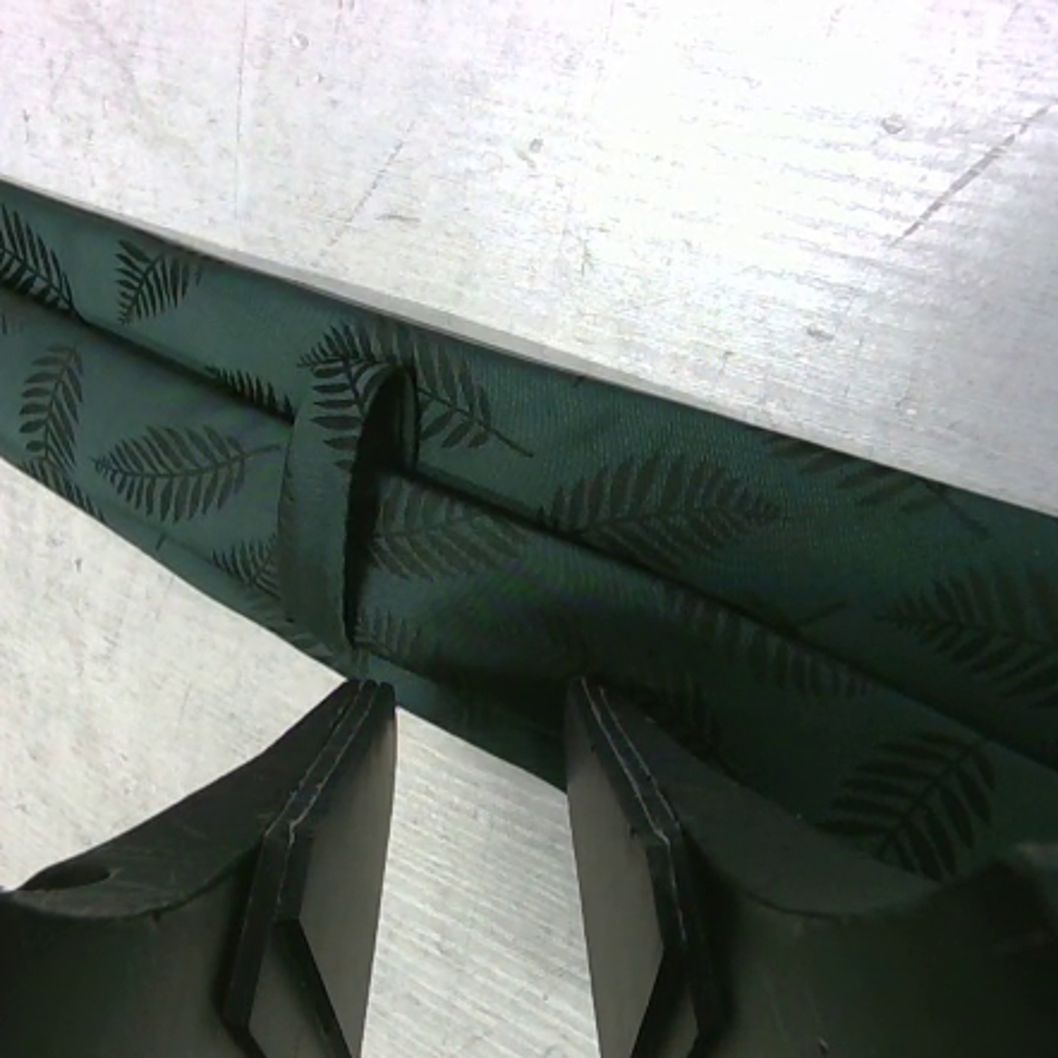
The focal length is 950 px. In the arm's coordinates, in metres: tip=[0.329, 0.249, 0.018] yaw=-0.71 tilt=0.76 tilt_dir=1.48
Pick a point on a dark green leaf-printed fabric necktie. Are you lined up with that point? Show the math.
Dark green leaf-printed fabric necktie: at (946, 671)
Going straight down, the gripper lands at: (476, 680)
Offset right in the image ~ 0.068 m
Offset up in the image ~ 0.013 m
Image right, in the arm's axes = (cos(yaw), sin(yaw)) = (cos(-0.71), sin(-0.71)) = (0.758, -0.652)
Image up, in the arm's axes = (-sin(yaw), cos(yaw)) = (0.652, 0.758)
Move = offset right * image right + offset up * image up = 0.068 * (0.758, -0.652) + 0.013 * (0.652, 0.758) = (0.060, -0.034) m
Target = tip + move = (0.329, 0.249) + (0.060, -0.034) = (0.389, 0.215) m
Length of the move = sqrt(0.060**2 + (-0.034)**2) = 0.069 m
Lined up (within 0.02 m)? 0.069 >= 0.02, so no
